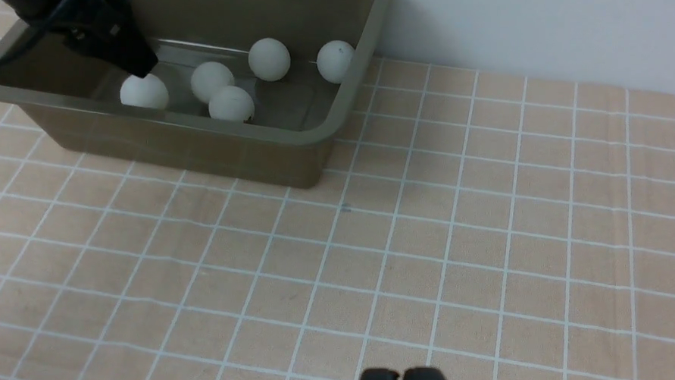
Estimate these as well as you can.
Tell me if the ball at x=267, y=52 is wider than 1 inch.
yes
